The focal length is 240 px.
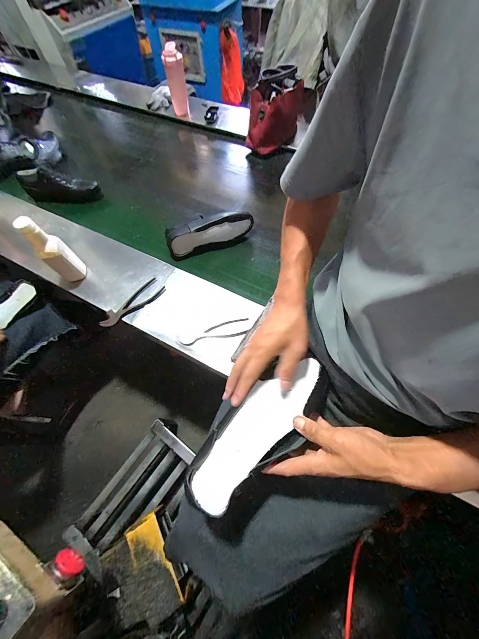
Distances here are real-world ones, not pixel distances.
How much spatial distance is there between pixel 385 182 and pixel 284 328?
20.3cm

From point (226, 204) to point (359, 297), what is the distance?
0.774 metres

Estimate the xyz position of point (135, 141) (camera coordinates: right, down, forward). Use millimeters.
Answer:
(-488, -838, 1129)

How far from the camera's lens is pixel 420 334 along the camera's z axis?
243 millimetres

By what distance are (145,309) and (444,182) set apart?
0.677 meters

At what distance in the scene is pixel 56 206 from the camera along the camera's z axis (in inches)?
37.55

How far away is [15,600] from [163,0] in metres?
2.770

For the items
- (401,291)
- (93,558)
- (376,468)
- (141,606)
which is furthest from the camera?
(93,558)

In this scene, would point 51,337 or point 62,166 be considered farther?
point 62,166

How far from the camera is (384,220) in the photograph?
238 mm

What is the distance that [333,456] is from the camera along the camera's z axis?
0.310 meters

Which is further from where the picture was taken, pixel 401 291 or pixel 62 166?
pixel 62 166

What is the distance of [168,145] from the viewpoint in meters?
1.158

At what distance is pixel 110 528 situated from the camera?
846 mm

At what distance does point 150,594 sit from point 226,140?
165.7cm

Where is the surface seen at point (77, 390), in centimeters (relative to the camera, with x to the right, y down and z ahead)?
(-74.1, 32.2, 109.5)

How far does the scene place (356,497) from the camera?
37.4 cm

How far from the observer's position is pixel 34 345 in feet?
2.901

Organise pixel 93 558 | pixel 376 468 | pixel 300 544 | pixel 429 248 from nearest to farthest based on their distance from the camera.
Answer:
pixel 429 248, pixel 376 468, pixel 300 544, pixel 93 558

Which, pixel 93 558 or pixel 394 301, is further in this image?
pixel 93 558

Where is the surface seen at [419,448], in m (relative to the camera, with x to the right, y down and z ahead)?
(0.227, 0.163, 0.302)

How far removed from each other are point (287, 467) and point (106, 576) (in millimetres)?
822

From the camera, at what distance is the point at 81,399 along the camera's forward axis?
1.124 m
